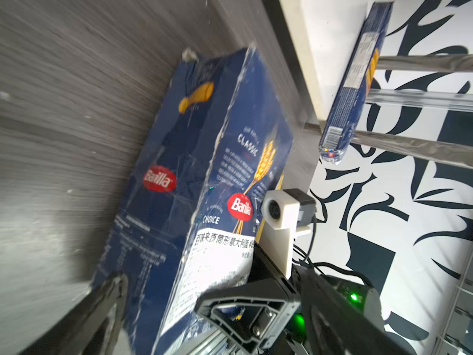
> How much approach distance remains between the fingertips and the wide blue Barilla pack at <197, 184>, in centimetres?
4.8 cm
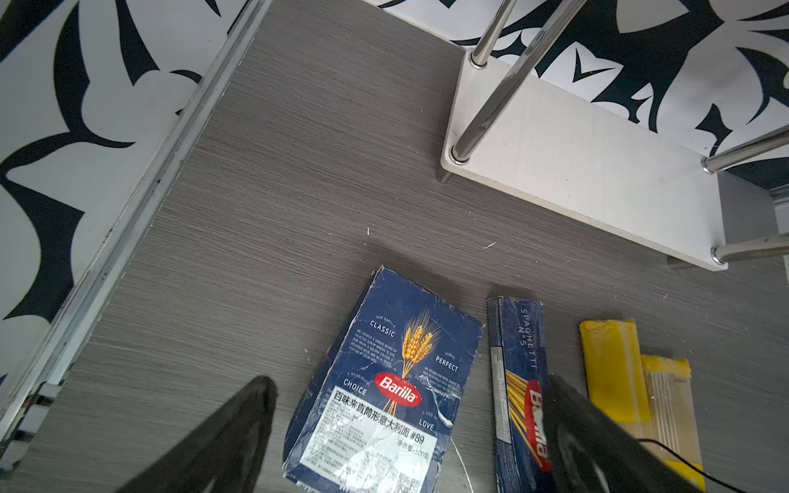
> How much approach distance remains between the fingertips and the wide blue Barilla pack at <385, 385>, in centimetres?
11.7 cm
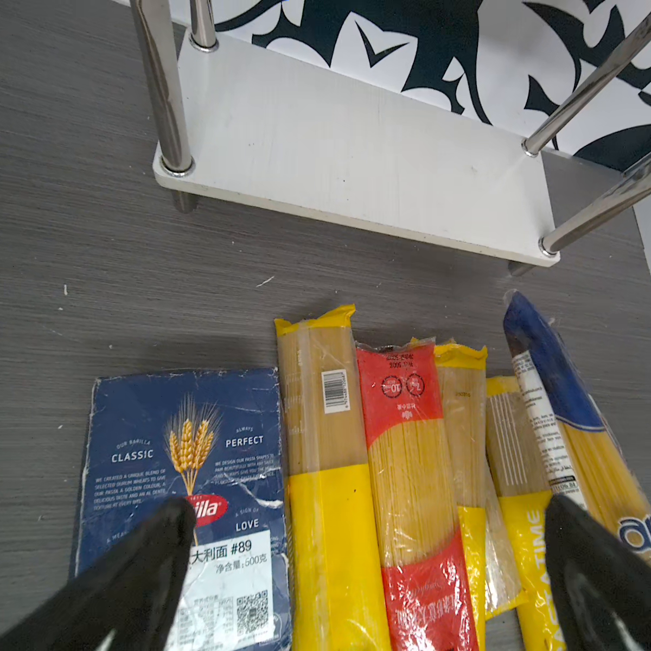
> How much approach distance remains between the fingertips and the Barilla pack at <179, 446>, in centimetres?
14.0 cm
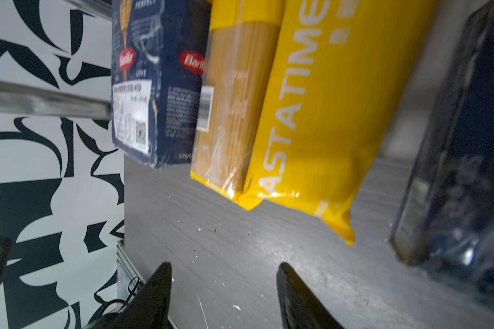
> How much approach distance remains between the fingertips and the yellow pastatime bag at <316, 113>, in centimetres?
4.7 cm
